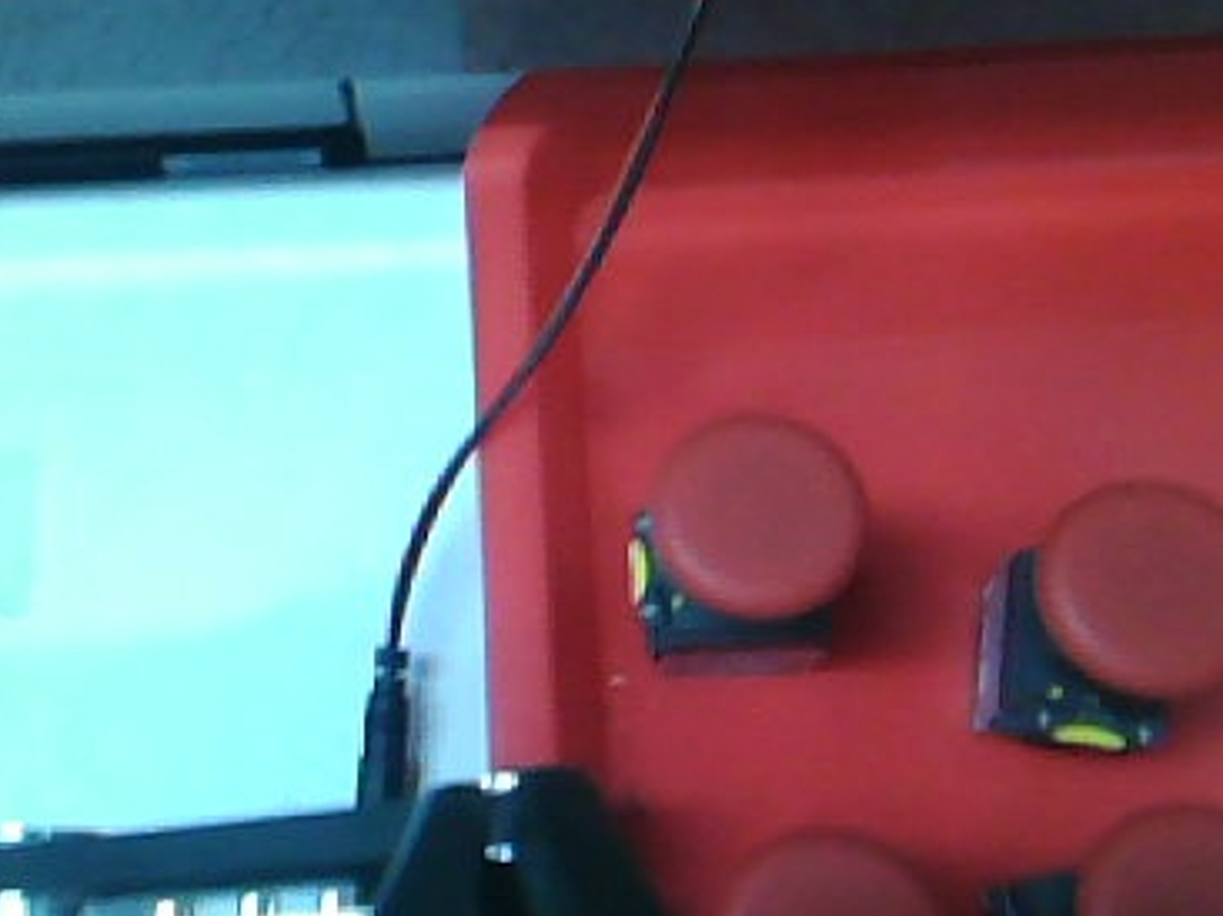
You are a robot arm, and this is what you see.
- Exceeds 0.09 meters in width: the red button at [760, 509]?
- no
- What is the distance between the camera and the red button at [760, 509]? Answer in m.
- 0.287 meters
